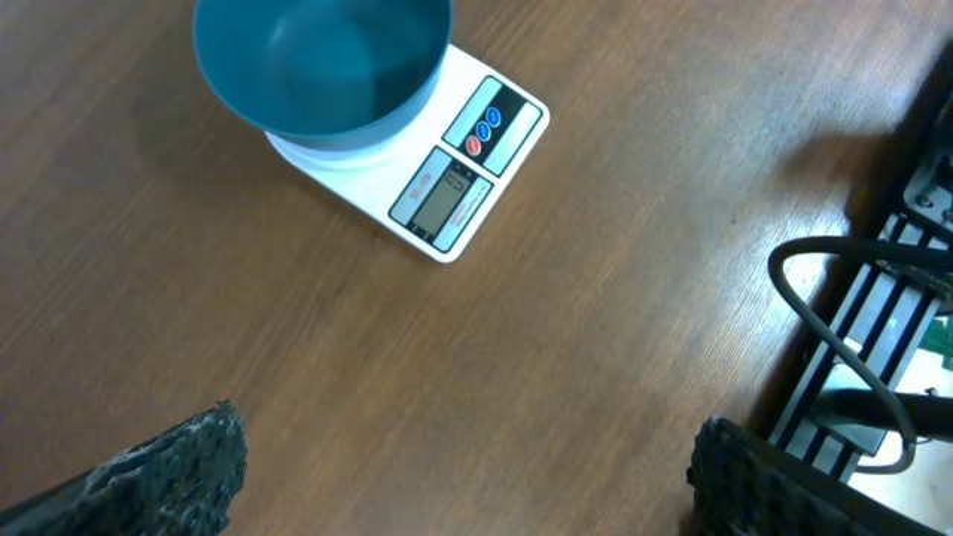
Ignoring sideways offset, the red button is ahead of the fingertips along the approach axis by 314 millimeters.
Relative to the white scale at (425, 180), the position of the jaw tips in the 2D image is lower.
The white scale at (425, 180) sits 375 millimeters from the camera.
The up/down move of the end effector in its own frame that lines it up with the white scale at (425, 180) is 32 millimeters down.
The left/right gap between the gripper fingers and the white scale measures 41 millimeters to the left.
